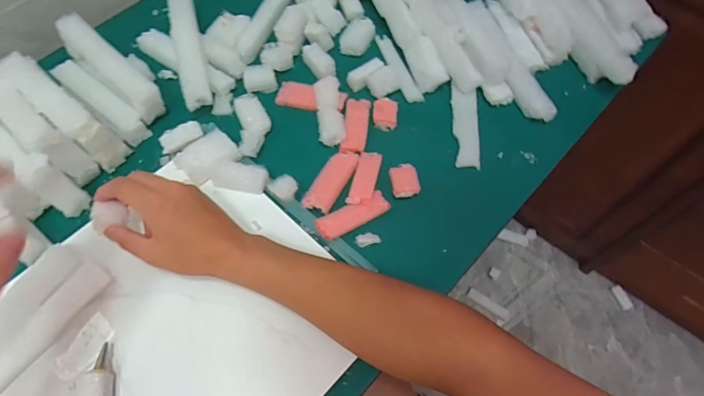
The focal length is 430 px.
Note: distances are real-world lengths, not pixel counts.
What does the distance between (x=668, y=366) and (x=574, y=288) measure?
9.97 inches

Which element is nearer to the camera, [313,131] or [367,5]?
[313,131]

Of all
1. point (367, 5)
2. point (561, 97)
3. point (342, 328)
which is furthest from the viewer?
point (367, 5)

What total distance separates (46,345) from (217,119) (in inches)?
11.22

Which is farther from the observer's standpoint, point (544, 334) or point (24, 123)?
point (544, 334)

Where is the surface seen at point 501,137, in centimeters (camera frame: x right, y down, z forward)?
(17.1, -6.9, 49.1)

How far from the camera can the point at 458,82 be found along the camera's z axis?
0.508 m

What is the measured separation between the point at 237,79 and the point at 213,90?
0.105 feet

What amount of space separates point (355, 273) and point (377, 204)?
0.330 ft

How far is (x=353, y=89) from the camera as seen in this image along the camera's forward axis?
52.9cm

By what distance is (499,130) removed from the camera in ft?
1.625

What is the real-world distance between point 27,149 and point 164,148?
0.410 ft

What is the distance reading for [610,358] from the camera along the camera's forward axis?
3.395ft

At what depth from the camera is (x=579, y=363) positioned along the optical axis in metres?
1.048

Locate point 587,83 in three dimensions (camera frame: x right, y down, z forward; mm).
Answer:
(287, -139, 519)

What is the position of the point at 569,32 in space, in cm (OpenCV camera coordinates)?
(25.9, -19.7, 50.9)

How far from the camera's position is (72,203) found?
1.499 ft

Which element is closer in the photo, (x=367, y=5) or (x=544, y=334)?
(x=367, y=5)

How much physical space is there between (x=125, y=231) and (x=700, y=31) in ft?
2.687

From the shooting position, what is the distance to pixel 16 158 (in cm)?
41.0

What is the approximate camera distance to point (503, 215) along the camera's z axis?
18.56 inches

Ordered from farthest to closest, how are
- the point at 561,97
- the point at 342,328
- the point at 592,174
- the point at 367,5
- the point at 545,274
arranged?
1. the point at 545,274
2. the point at 592,174
3. the point at 367,5
4. the point at 561,97
5. the point at 342,328

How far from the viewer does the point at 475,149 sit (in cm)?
48.1
